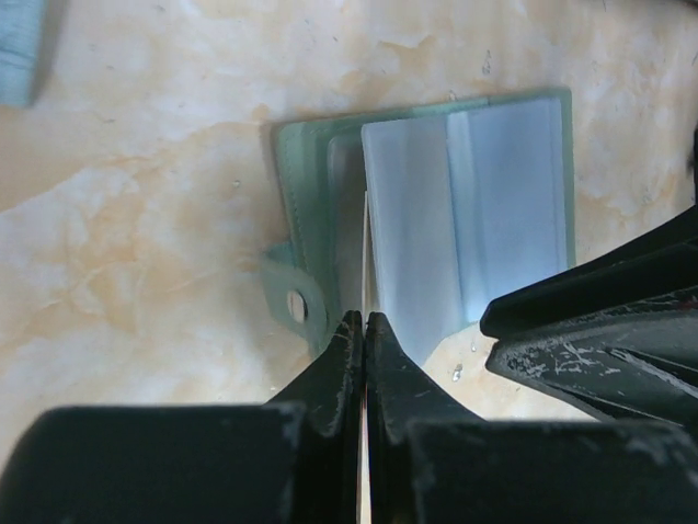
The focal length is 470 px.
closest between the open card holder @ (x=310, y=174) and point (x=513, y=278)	the open card holder @ (x=310, y=174)
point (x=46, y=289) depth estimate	14 cm
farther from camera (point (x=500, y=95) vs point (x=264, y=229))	point (x=500, y=95)
